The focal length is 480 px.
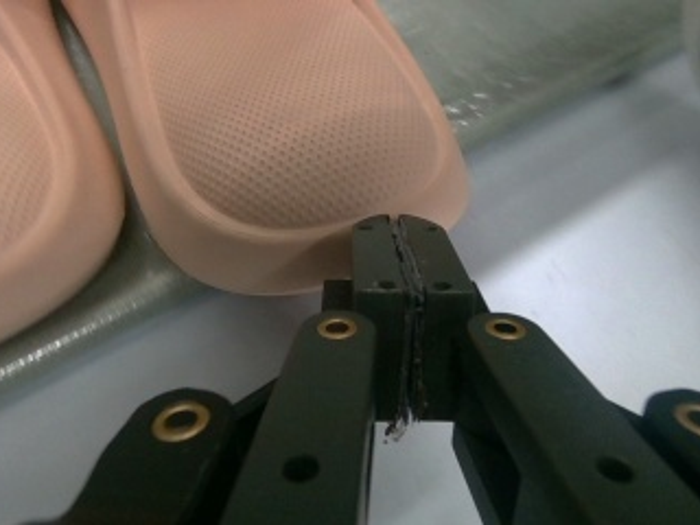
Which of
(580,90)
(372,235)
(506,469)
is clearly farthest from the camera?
(580,90)

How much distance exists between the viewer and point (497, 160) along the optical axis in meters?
0.173

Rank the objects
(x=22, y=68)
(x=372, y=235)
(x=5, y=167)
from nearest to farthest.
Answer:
(x=372, y=235) → (x=5, y=167) → (x=22, y=68)

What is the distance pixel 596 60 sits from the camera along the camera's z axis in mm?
198

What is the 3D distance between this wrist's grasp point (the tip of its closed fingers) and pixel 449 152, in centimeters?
3.7

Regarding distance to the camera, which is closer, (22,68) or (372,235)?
(372,235)

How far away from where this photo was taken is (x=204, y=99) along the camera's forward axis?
0.425ft

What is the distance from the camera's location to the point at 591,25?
0.215 m

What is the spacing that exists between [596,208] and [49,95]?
0.580 ft

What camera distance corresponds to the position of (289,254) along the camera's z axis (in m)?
0.108

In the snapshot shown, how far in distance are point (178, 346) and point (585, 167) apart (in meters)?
0.153

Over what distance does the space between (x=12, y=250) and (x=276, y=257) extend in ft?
0.198

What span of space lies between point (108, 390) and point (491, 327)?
100mm

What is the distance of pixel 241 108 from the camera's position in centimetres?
12.6

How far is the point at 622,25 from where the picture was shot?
216 millimetres

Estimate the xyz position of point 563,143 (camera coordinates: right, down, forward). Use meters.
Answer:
(0.082, -0.046, 0.179)

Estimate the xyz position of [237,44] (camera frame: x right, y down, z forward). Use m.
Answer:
(-0.034, -0.065, 0.142)

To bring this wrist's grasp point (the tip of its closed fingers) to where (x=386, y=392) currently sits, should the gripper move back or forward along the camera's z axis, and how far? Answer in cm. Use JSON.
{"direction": "back", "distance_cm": 3.0}

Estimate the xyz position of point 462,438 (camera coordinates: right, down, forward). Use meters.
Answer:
(0.019, 0.030, 0.079)

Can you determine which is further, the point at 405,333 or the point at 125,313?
the point at 125,313

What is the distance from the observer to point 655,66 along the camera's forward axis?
20.8 cm

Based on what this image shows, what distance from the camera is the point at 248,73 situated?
13.4cm

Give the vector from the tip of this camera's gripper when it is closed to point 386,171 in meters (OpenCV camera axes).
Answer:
(-0.005, -0.028, 0.000)

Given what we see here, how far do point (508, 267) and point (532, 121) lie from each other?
0.071 metres

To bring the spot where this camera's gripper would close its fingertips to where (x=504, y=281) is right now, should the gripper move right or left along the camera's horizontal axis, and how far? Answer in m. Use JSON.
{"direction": "right", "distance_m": 0.035}

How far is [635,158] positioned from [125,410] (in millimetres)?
192
